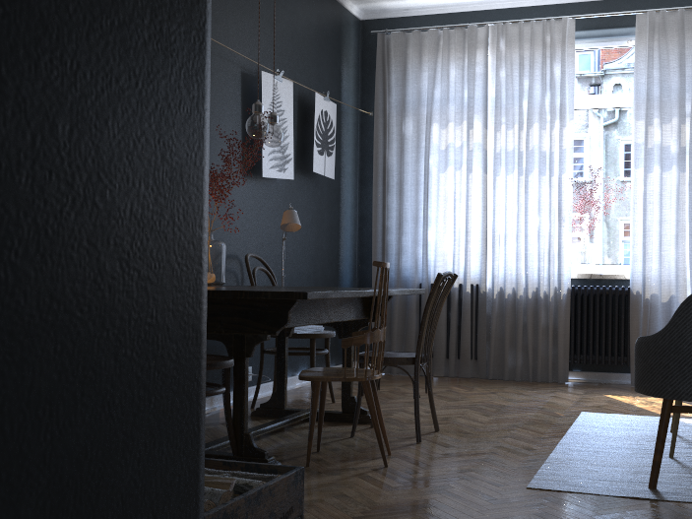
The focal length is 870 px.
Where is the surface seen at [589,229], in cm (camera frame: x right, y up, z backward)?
(187, 23, -664)

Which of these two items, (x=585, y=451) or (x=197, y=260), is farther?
(x=585, y=451)

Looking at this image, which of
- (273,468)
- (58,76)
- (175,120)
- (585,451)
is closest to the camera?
(58,76)

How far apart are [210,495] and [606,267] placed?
5.57 metres

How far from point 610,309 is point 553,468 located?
314 cm

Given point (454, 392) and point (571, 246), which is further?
point (571, 246)

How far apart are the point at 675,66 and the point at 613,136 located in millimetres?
741

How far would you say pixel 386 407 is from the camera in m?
5.25

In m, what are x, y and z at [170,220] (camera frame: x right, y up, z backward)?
(-0.28, 0.06, -1.41)

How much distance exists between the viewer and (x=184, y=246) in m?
1.45

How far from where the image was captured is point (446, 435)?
4305 mm

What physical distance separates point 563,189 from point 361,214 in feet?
5.65

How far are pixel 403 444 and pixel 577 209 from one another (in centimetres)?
325

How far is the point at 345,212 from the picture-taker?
23.3ft

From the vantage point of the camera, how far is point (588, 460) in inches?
146

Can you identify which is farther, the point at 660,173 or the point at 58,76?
the point at 660,173

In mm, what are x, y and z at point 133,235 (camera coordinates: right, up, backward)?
(-314, 35, -1313)

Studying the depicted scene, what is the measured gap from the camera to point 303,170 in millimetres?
6320

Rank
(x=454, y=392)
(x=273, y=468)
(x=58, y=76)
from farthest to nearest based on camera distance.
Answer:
1. (x=454, y=392)
2. (x=273, y=468)
3. (x=58, y=76)

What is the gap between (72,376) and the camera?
1185 mm

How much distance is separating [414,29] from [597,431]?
384 cm

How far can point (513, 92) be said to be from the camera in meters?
6.73

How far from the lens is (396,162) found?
705 cm
